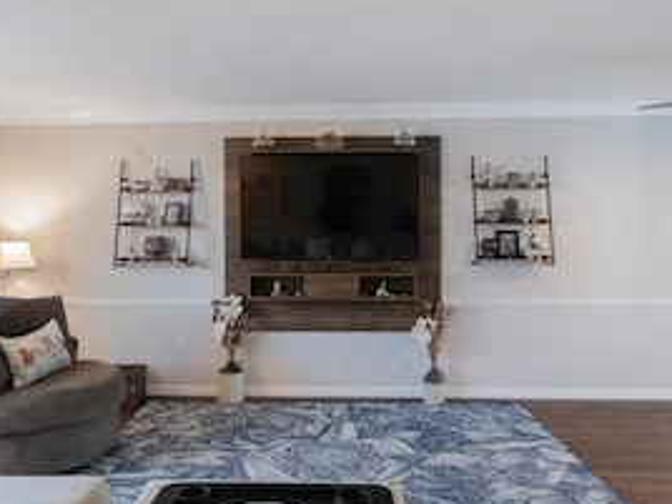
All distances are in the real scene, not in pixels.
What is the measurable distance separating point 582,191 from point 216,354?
3185 millimetres

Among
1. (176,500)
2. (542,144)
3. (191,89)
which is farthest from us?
(542,144)

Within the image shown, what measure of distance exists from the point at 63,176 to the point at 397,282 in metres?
2.85

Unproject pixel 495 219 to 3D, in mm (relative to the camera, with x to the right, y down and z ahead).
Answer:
(1231, -271, 4749)

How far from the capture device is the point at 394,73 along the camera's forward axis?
3729 millimetres

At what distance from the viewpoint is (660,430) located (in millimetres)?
4122

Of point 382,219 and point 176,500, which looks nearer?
point 176,500

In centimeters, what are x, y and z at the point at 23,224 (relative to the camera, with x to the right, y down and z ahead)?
(-258, -24, 481)

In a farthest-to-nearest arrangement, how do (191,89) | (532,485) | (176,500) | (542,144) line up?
(542,144), (191,89), (532,485), (176,500)

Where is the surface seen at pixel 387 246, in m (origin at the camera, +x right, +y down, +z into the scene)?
(0.39, -0.05, 4.71)

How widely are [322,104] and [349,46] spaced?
1.46m

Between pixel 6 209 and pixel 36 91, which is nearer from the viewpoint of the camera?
pixel 36 91

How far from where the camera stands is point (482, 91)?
4281 millimetres

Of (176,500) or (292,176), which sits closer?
(176,500)

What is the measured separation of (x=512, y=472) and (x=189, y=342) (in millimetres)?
2668

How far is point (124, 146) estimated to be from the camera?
4.77m

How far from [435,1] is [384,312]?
108 inches

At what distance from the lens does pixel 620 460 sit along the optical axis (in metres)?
3.60

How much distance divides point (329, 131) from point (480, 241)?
1475 mm

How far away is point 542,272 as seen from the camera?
190 inches

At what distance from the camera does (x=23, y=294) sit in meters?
4.79

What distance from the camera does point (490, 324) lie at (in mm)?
4836

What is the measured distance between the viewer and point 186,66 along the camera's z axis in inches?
136
